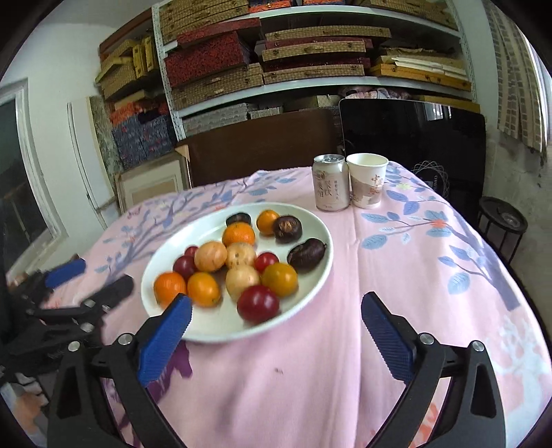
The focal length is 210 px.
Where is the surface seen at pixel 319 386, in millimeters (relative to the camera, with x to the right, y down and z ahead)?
(36, 127, 142)

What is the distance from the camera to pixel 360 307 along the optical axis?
0.657 ft

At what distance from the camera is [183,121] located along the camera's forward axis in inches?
41.98

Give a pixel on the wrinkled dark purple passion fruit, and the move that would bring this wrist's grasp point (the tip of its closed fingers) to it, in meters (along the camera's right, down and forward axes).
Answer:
(306, 251), offset (0.032, -0.018, 0.113)

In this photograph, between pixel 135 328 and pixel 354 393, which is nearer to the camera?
pixel 354 393

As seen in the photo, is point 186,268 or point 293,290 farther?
point 186,268

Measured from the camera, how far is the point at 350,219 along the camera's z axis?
337mm

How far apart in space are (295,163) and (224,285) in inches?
38.30

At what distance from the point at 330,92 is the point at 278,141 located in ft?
1.476

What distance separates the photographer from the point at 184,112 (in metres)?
1.009

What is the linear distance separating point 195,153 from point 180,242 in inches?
38.57

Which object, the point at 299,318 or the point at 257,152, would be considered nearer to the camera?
the point at 299,318

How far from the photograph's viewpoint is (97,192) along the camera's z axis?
1069 millimetres

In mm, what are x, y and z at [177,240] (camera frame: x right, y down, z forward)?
(-166, 9, 327)

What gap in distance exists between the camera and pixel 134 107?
1.066 metres

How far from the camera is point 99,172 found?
1.062 m

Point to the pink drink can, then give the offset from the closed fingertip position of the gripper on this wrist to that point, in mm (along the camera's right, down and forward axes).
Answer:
(330, 186), offset (88, -118, 212)

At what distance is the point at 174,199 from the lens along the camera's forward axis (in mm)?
565

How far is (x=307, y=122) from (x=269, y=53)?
0.443 m
